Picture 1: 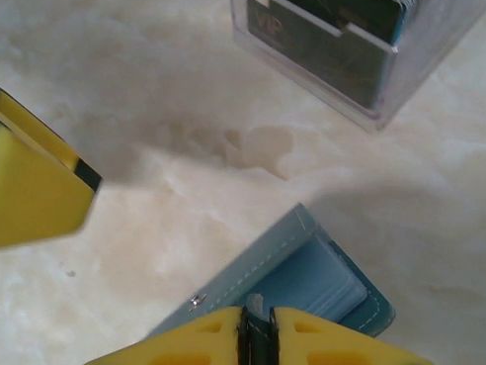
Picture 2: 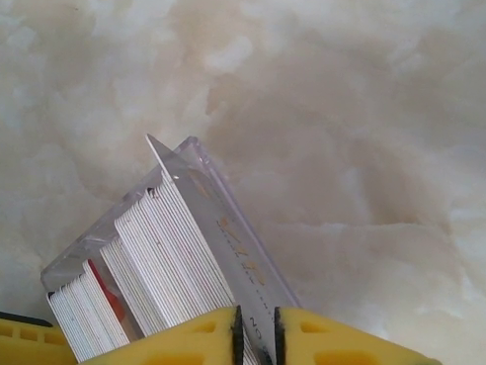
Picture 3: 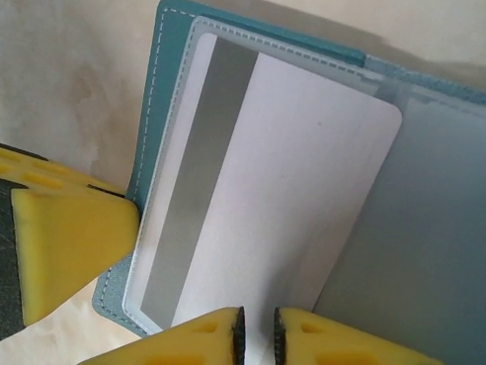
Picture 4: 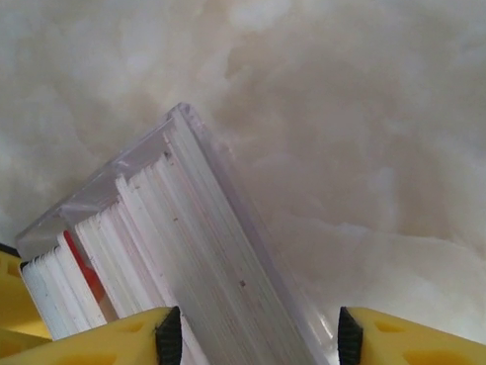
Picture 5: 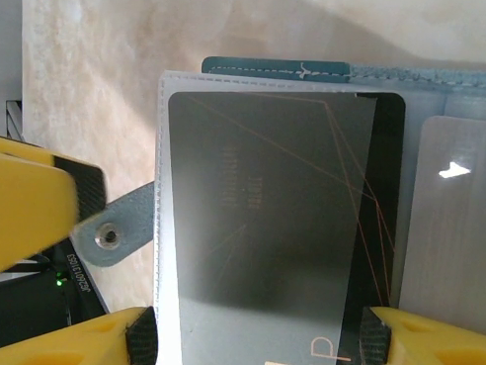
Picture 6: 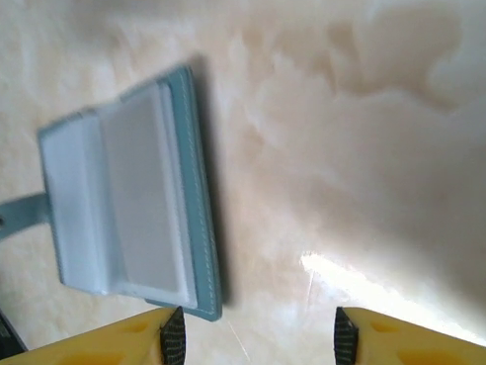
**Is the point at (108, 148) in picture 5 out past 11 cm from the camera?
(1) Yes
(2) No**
1

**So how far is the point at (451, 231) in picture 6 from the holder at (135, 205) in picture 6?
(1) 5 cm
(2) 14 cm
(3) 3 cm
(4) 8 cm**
2

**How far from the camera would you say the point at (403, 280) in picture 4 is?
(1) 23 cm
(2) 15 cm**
2

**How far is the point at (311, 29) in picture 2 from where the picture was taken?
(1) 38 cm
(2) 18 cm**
2

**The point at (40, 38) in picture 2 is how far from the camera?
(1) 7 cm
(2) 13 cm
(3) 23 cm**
3

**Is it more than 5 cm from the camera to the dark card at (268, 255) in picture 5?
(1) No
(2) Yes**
2

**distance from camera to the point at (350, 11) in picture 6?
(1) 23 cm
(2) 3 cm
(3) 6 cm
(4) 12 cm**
4

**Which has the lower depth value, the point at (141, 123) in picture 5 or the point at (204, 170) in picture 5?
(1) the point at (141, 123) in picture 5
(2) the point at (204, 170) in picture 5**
2

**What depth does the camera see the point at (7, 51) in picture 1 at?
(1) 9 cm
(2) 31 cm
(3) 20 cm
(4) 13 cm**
2

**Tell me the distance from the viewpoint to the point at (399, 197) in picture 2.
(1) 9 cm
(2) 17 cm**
2

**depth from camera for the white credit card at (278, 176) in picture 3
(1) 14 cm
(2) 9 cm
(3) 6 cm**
2

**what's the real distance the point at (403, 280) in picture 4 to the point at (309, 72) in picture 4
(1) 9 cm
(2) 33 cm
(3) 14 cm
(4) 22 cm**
1

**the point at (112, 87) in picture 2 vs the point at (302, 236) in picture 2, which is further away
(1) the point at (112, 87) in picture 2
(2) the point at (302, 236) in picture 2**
1

